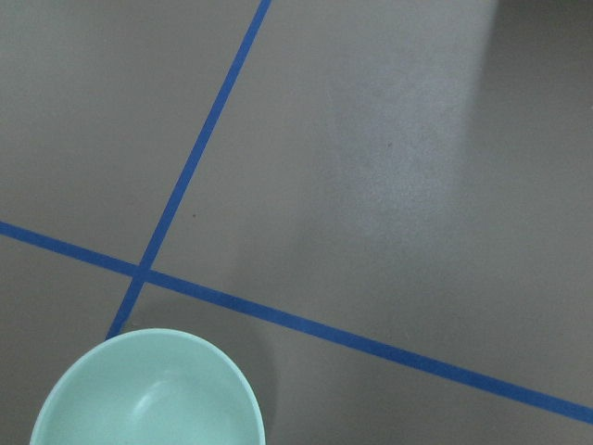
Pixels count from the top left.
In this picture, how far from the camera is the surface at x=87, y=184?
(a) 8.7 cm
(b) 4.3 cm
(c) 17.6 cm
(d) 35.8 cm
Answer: d
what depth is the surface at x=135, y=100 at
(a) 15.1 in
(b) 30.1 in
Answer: a
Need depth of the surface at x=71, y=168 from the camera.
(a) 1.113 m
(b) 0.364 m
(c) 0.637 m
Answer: b
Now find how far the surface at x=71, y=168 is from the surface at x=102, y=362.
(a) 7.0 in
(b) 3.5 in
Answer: a
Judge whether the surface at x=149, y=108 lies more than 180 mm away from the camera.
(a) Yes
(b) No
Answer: a
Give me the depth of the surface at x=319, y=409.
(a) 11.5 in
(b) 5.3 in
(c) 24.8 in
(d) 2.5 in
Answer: a
